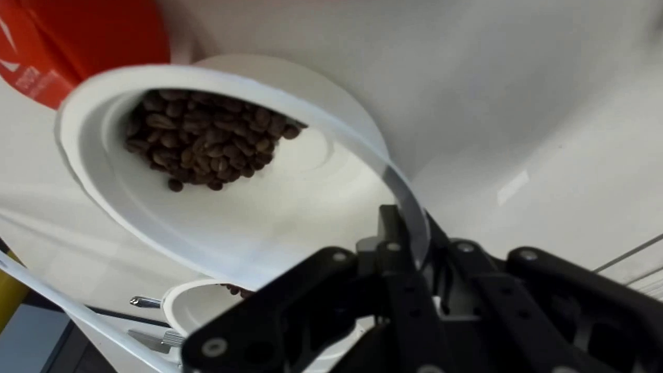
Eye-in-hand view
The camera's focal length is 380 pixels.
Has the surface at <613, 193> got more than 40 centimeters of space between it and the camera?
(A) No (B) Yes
(A)
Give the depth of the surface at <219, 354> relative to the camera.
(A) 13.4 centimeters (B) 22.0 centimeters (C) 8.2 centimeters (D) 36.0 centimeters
(C)
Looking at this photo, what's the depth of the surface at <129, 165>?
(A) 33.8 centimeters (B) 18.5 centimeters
(B)
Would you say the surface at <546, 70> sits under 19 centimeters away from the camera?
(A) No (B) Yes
(B)
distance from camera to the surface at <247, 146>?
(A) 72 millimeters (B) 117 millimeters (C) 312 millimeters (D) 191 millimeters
(D)
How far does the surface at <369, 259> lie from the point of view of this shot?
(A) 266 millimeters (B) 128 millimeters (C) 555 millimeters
(B)
